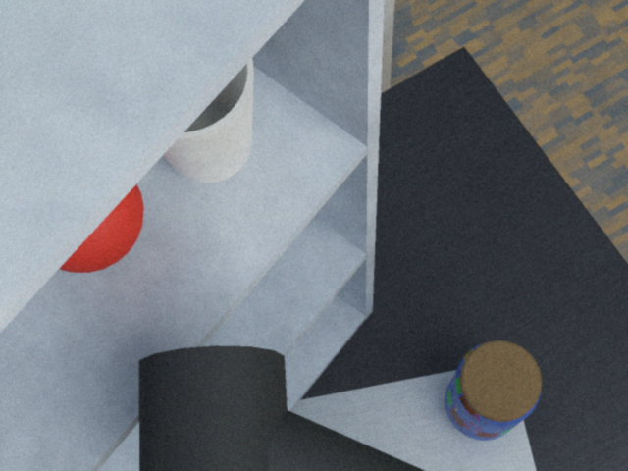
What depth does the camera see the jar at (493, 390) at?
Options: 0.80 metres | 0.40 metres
0.80 metres
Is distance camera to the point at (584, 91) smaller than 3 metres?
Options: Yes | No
Yes
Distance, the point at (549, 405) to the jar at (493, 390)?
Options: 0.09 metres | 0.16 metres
0.16 metres
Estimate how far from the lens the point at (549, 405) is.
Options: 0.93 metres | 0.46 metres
0.93 metres
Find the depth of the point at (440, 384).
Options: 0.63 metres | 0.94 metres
0.94 metres
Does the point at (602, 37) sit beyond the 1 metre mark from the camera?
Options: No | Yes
Yes
